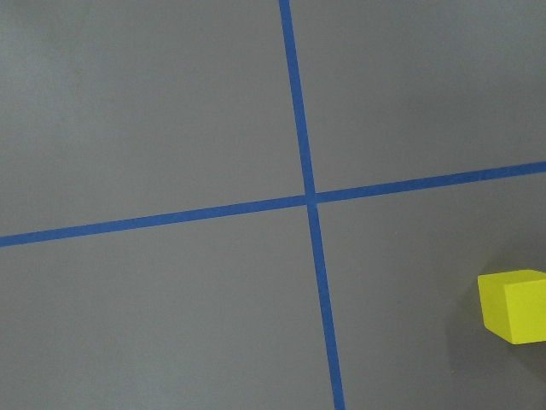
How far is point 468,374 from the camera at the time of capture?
37.1 cm

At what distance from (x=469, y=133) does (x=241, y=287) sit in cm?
26.2

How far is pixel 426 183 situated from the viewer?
1.231 ft

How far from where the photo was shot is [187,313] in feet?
1.26

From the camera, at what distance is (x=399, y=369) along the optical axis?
0.37m

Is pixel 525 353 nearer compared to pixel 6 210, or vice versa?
pixel 525 353

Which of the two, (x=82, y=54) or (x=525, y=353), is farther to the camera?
(x=82, y=54)

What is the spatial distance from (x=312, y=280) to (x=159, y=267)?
5.89 inches

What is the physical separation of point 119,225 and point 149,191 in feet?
0.15

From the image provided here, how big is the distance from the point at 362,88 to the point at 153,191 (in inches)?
8.87

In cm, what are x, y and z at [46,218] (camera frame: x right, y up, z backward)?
(-22.5, -1.1, -39.2)

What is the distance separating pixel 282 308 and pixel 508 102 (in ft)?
0.95

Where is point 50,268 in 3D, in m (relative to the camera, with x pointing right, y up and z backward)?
(-0.220, -0.061, -0.391)

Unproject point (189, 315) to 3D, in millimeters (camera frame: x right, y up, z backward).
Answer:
(-81, -106, -384)

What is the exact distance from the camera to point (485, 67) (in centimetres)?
37.4

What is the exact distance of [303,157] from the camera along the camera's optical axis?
0.38 meters

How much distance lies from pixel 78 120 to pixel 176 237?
0.15 meters

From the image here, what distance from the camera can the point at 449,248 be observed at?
373mm

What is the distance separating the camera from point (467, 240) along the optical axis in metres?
0.37

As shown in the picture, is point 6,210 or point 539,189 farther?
point 6,210

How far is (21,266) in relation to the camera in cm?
39.3
